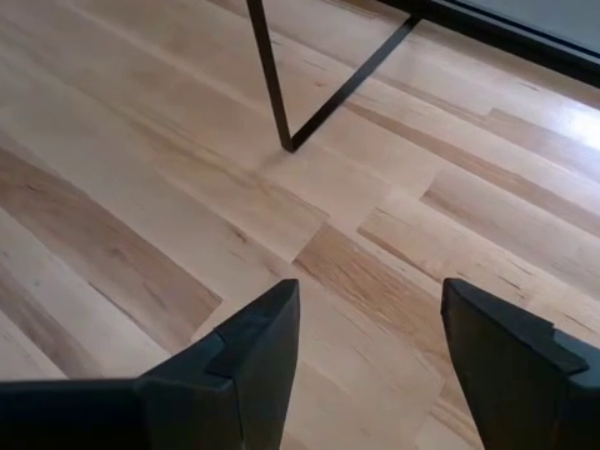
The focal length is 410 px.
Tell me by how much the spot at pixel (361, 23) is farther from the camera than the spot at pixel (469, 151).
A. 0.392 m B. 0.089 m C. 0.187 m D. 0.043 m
B
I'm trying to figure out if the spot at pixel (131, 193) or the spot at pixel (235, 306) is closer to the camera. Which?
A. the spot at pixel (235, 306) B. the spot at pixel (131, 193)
A
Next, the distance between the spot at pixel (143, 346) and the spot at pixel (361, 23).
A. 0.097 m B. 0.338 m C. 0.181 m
B
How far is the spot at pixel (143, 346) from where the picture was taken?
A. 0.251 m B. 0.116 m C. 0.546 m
A
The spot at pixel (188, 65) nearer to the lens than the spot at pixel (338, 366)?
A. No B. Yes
A
